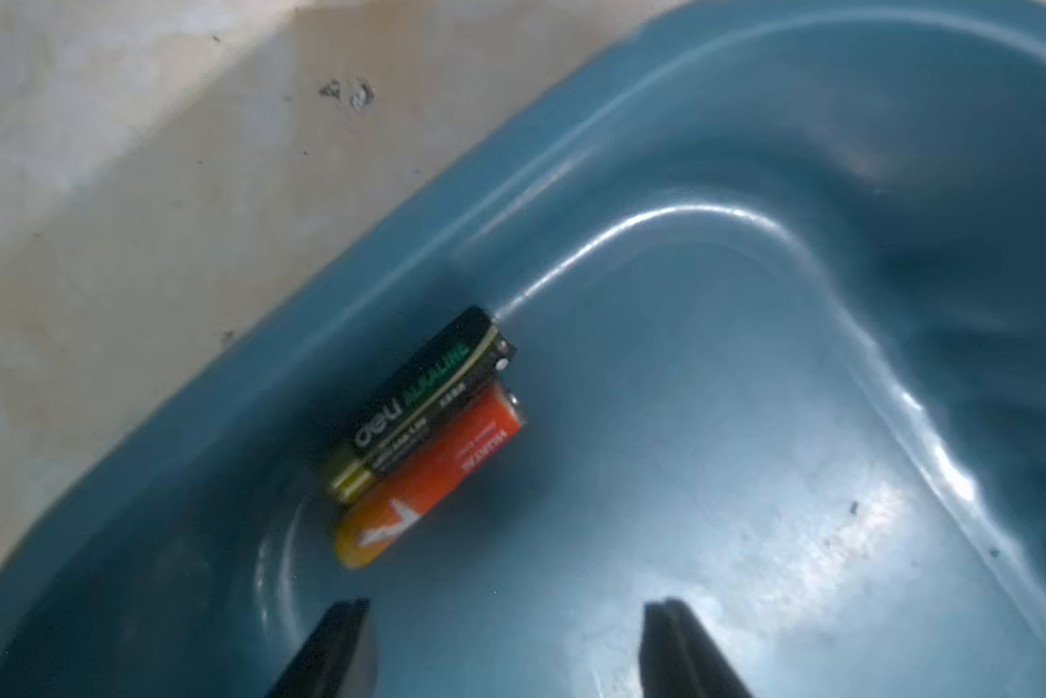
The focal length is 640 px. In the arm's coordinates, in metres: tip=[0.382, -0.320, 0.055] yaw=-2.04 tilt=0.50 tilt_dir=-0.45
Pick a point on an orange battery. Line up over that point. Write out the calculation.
Orange battery: at (428, 478)
Spot straight below the gripper: (527, 543)
Offset right in the image ≈ -0.019 m
Offset up in the image ≈ 0.015 m
Image right, in the arm's axes = (cos(yaw), sin(yaw)) = (cos(-2.04), sin(-2.04)) = (-0.452, -0.892)
Image up, in the arm's axes = (-sin(yaw), cos(yaw)) = (0.892, -0.452)
Move = offset right * image right + offset up * image up = -0.019 * (-0.452, -0.892) + 0.015 * (0.892, -0.452) = (0.022, 0.010) m
New position = tip + move = (0.382, -0.320) + (0.022, 0.010) = (0.404, -0.310) m
Distance to move = sqrt(0.022^2 + 0.010^2) = 0.024 m
Lined up already (within 0.02 m)? 0.024 >= 0.02, so no
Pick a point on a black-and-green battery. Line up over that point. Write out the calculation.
Black-and-green battery: at (417, 406)
Spot straight below the gripper: (527, 543)
Offset right in the image ≈ -0.021 m
Offset up in the image ≈ 0.028 m
Image right, in the arm's axes = (cos(yaw), sin(yaw)) = (cos(-2.04), sin(-2.04)) = (-0.452, -0.892)
Image up, in the arm's axes = (-sin(yaw), cos(yaw)) = (0.892, -0.452)
Move = offset right * image right + offset up * image up = -0.021 * (-0.452, -0.892) + 0.028 * (0.892, -0.452) = (0.034, 0.006) m
New position = tip + move = (0.382, -0.320) + (0.034, 0.006) = (0.416, -0.314) m
Distance to move = sqrt(0.034^2 + 0.006^2) = 0.035 m
Lined up already (within 0.02 m)? 0.035 >= 0.02, so no
